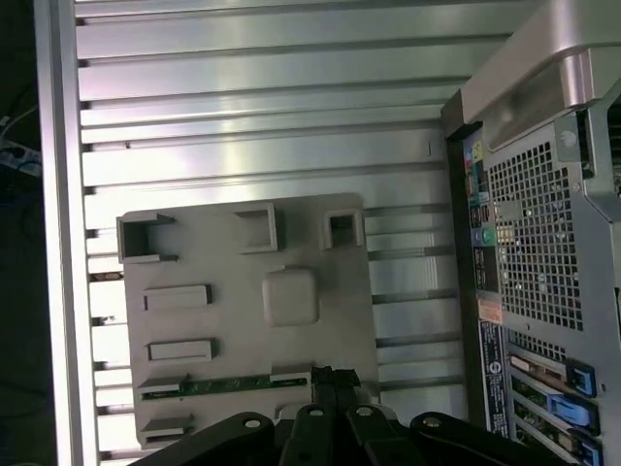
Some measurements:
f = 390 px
What's the depth to the surface at (345, 320)? 34.4cm
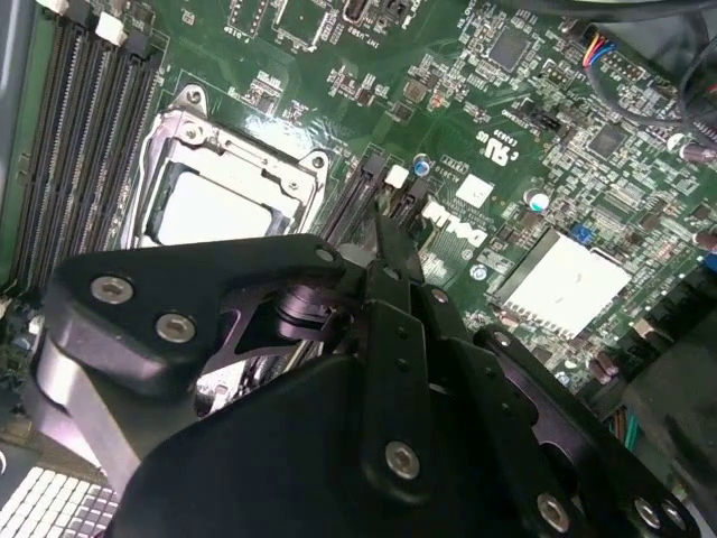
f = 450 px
What's the depth to the surface at (282, 244)? 11.2cm
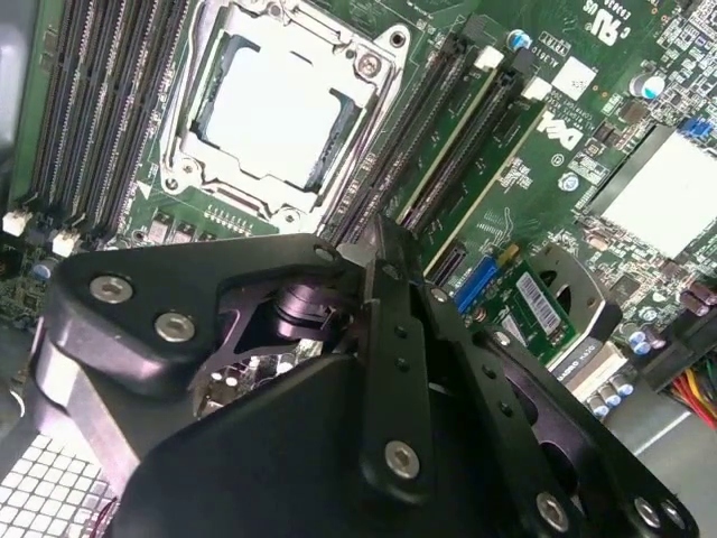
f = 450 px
What's the depth to the surface at (662, 63)? 16.7cm
